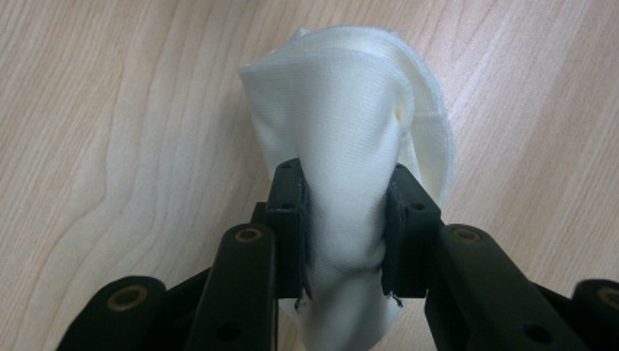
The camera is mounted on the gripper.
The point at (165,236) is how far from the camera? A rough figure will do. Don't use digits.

fourteen centimetres

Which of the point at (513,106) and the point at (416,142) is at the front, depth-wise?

the point at (416,142)

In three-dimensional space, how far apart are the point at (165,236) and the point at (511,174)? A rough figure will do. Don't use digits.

sixteen centimetres

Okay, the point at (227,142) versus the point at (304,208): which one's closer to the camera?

the point at (304,208)

